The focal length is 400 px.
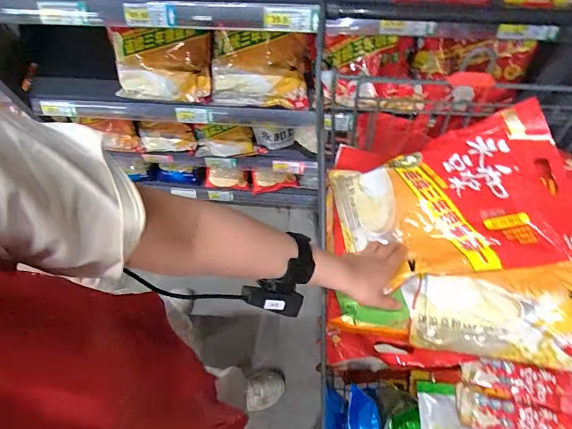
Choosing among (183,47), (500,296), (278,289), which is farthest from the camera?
(183,47)

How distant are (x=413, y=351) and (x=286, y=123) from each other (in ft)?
2.012

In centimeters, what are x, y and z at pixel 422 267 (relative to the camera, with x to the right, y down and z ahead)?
(20.6, 8.0, 59.7)

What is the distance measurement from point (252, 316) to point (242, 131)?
64.3cm

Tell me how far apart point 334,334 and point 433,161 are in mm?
345

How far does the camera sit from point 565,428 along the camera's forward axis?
1.916 ft

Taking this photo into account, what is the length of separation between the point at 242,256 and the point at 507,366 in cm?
48.8

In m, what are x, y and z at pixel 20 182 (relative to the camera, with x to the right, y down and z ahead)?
(-0.149, -0.018, 0.221)

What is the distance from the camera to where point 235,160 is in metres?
1.234

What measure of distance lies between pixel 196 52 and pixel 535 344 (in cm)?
88.4

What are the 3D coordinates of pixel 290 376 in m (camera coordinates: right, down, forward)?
(0.018, 0.590, 1.439)

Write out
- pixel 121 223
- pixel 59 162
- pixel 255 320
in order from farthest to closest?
pixel 255 320 > pixel 121 223 > pixel 59 162

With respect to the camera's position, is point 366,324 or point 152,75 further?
point 152,75

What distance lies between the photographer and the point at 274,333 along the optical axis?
4.768ft

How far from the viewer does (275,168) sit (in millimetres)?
1236

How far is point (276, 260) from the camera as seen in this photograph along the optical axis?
42.4 cm

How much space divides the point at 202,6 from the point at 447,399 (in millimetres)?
802

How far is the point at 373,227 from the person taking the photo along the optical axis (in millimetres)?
660

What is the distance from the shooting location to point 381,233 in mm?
652

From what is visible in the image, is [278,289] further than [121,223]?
Yes

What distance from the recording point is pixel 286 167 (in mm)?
1223

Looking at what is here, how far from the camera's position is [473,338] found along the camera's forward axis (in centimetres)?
58.7

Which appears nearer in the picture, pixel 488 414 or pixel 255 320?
pixel 488 414
